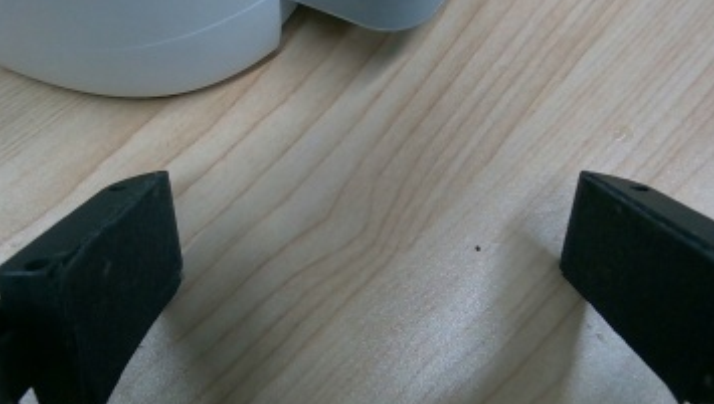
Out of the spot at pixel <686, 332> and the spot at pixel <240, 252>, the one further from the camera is the spot at pixel <240, 252>.
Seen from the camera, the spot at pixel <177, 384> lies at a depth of 9 cm.
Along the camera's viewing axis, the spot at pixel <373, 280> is 10 cm out.
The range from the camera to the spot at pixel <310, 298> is 9 cm.
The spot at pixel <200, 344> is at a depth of 9 cm.
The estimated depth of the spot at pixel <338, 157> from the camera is 11 cm.
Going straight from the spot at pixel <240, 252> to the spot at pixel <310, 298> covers 2 cm.
